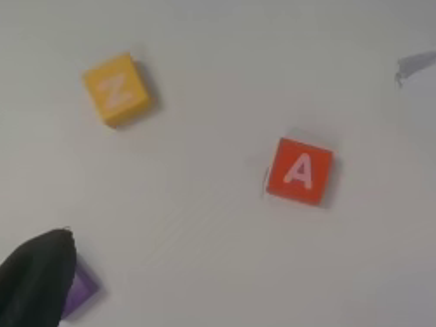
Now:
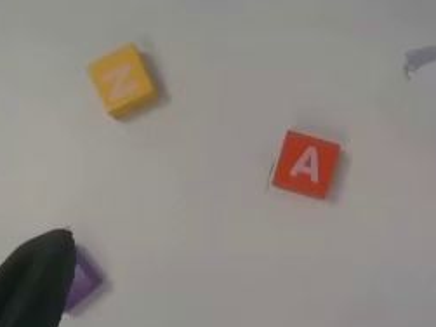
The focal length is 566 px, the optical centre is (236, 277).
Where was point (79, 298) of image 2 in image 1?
[75, 305]
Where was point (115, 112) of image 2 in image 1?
[110, 120]
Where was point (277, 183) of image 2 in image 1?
[271, 190]
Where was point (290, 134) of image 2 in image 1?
[284, 142]
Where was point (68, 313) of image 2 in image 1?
[66, 320]
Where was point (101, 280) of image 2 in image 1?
[97, 287]
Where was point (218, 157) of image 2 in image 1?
[212, 164]
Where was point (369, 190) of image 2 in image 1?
[362, 196]
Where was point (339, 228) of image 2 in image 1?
[333, 234]
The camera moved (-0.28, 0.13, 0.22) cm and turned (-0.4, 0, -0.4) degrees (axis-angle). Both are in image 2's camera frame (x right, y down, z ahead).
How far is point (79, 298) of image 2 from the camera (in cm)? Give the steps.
Match in image 1: (75, 305)
Lens distortion: small
Corrected for the turn = (75, 305) rotated by (0.4, 0, 0.4) degrees = (75, 300)
Disparity in x = 75 - 79 = -4 px, too small to triangulate
Estimated depth ~ 31.7 cm
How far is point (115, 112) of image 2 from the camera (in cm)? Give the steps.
Match in image 1: (110, 120)
Lens distortion: small
Corrected for the turn = (110, 120) rotated by (0.4, 0, 0.4) degrees = (111, 115)
Disparity in x = 111 - 115 = -4 px, too small to triangulate
Estimated depth ~ 31.4 cm
